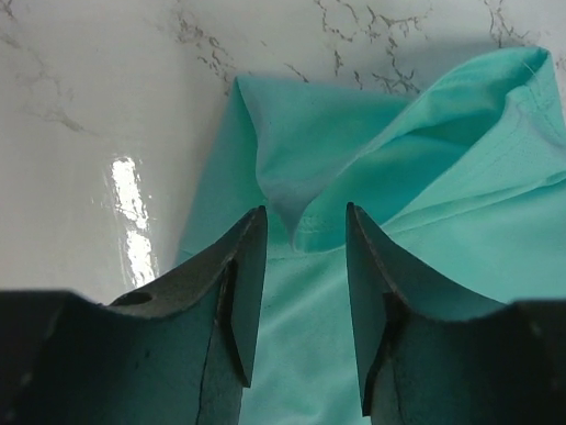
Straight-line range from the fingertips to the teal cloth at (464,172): 67 millimetres.
